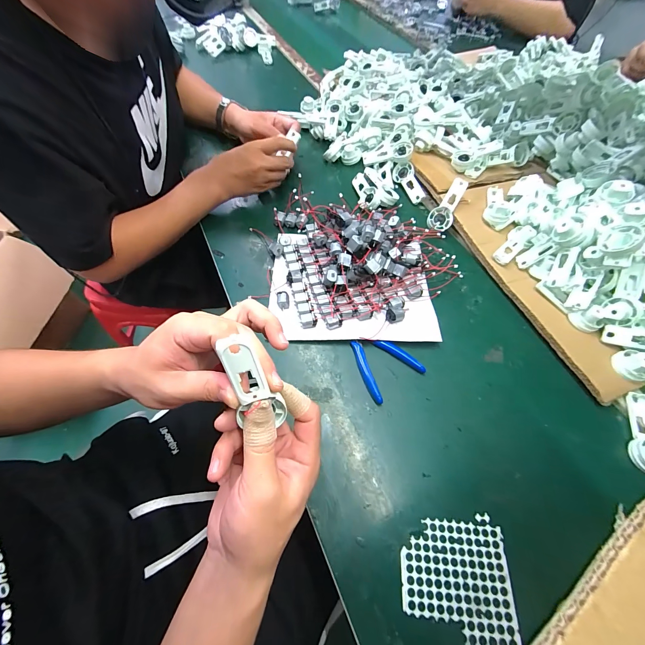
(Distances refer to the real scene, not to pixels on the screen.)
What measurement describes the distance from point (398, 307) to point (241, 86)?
88.2cm

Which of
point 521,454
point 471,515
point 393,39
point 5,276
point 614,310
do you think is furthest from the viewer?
point 393,39

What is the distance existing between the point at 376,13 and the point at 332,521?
157.9 cm

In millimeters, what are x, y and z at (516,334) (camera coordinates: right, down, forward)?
(278, 18, 424)

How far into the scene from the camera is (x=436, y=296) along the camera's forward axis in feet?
1.469

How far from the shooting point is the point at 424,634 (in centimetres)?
26.8

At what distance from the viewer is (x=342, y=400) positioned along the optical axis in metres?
0.374

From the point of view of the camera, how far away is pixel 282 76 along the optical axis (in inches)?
32.21

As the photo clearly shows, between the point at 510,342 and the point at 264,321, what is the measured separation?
0.354m

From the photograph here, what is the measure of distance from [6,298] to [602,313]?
1464mm

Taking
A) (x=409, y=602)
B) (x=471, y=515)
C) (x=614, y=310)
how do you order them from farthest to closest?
(x=614, y=310) > (x=471, y=515) > (x=409, y=602)

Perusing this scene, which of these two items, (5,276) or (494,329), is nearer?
(494,329)

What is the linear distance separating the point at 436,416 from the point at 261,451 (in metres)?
0.241

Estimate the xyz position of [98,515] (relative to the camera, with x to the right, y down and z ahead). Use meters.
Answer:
(-0.250, 0.215, 0.320)

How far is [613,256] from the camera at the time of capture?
37.3 cm

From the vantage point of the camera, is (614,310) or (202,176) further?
(202,176)

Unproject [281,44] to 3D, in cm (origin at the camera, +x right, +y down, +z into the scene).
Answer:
(-12.6, -83.8, 88.1)

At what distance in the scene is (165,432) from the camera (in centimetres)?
43.5

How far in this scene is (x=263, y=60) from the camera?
2.719 ft

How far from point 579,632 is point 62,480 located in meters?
0.444

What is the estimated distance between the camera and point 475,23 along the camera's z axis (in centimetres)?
104.1

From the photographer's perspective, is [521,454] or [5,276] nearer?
[521,454]

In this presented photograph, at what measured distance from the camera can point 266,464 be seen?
0.712 ft
